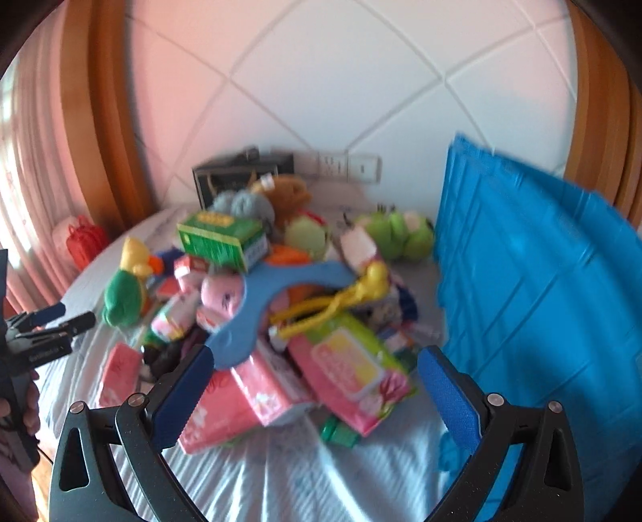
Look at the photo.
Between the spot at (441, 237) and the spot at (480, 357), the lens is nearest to the spot at (480, 357).
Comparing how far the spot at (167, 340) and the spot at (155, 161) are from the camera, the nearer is the spot at (167, 340).
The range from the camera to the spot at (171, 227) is 69.3cm.
